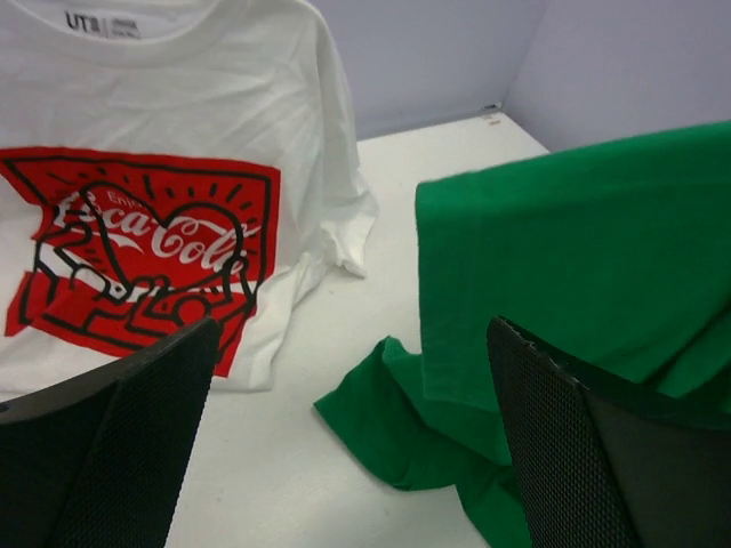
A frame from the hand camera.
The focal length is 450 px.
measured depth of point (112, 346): 434 millimeters.
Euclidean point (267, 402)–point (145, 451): 346 millimeters.
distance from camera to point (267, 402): 437 millimeters.
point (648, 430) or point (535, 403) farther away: Point (535, 403).
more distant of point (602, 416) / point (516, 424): Point (516, 424).
